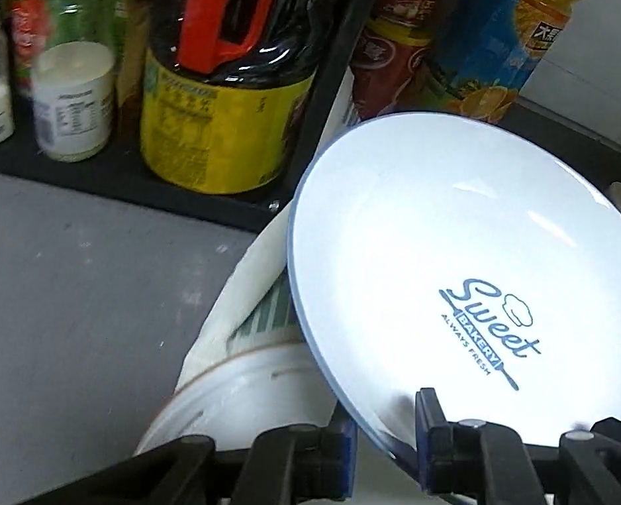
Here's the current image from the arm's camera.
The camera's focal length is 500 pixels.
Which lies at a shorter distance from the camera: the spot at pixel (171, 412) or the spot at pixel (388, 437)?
the spot at pixel (388, 437)
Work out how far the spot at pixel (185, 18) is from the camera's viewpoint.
20.8 centimetres
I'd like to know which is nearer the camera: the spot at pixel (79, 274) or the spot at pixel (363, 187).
the spot at pixel (363, 187)
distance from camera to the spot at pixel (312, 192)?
18.4 centimetres
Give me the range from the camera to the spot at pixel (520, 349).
19.6 centimetres
